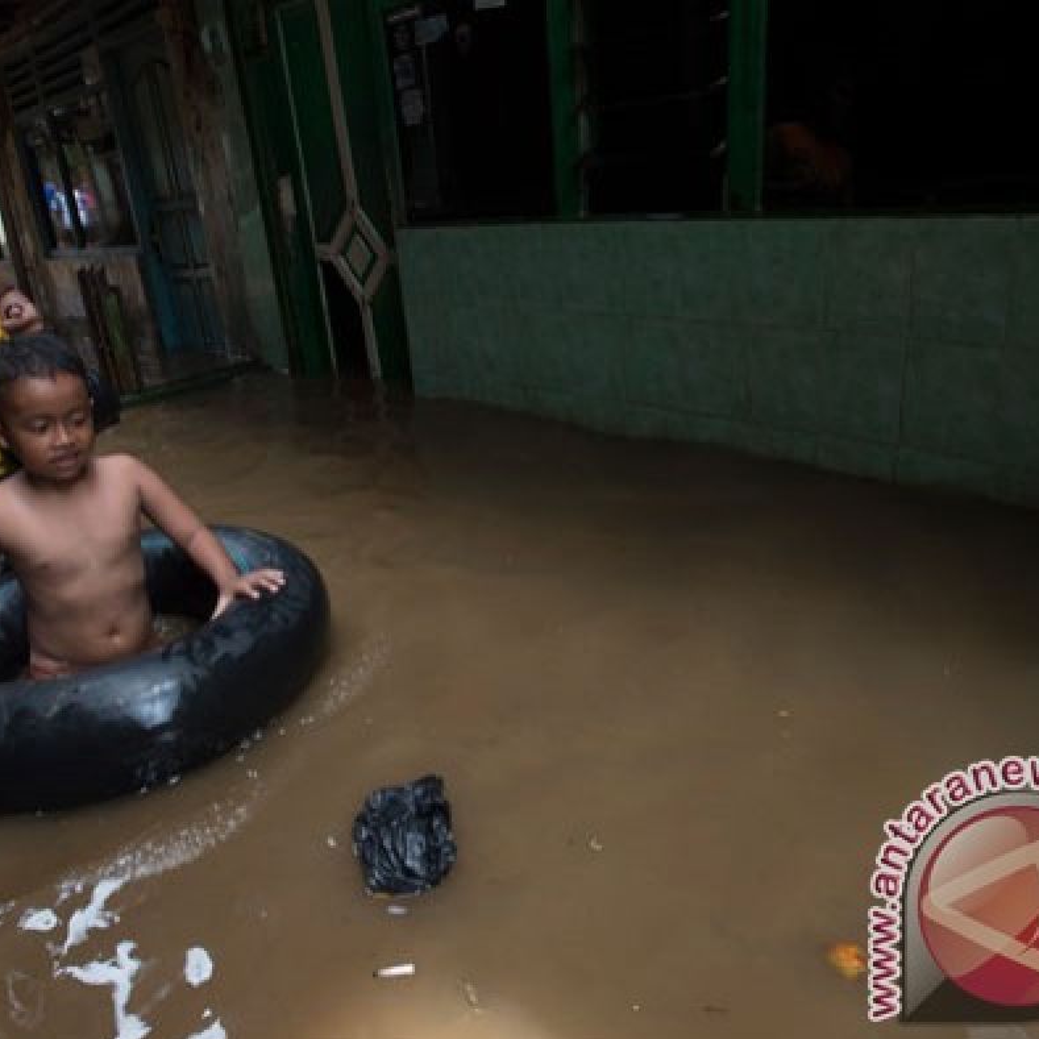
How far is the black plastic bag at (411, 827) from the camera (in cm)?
208.0
